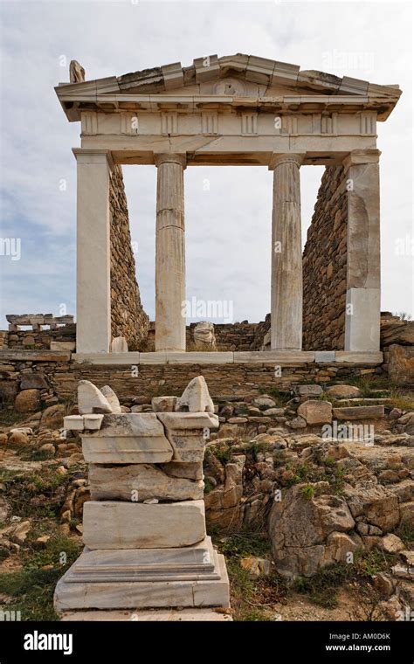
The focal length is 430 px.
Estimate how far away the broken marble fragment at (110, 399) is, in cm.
407.0
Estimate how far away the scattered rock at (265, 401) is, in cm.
696.5
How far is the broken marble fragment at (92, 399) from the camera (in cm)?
344.3
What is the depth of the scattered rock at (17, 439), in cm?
633.2
